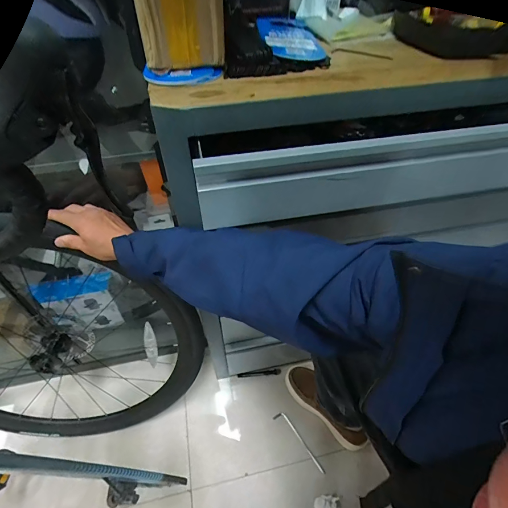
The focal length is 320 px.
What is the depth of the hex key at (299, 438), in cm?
89.1
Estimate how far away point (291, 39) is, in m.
0.523
